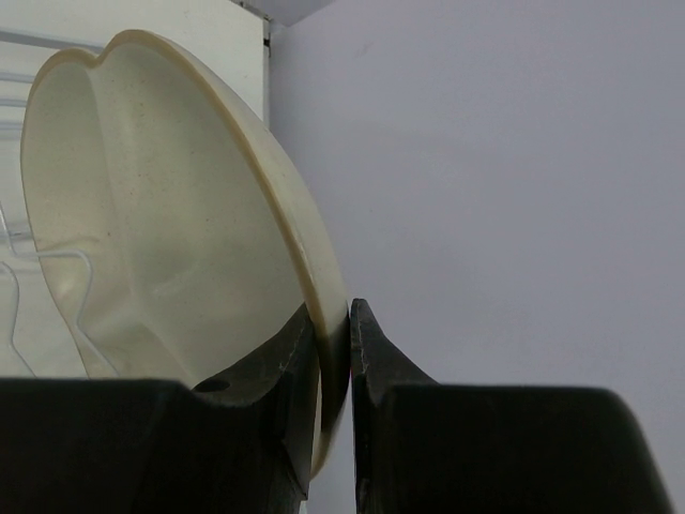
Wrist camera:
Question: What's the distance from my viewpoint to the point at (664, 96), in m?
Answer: 0.261 meters

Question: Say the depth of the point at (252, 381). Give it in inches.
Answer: 3.0 inches

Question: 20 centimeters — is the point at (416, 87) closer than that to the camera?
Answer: no

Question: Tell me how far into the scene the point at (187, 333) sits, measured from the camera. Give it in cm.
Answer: 20.8 centimeters

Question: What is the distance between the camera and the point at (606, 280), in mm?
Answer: 280 millimeters

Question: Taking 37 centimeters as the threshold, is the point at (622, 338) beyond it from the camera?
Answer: no

